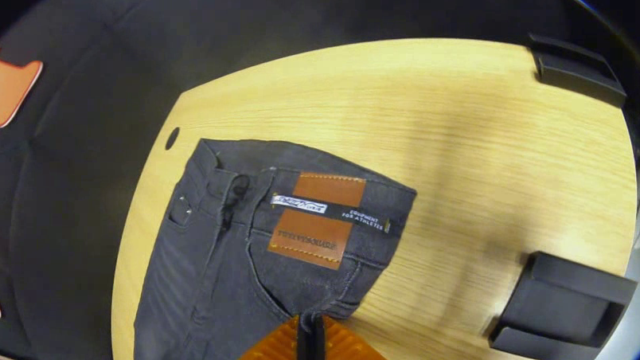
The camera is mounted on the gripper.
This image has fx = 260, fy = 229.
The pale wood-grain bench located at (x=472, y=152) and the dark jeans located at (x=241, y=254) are 7.5 inches apart.
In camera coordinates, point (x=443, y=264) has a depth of 4.7 inches.
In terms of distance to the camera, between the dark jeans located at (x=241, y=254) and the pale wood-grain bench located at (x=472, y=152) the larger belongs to the dark jeans.
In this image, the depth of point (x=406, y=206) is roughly 5.7 inches.
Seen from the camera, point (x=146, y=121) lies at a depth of 19.7 inches.
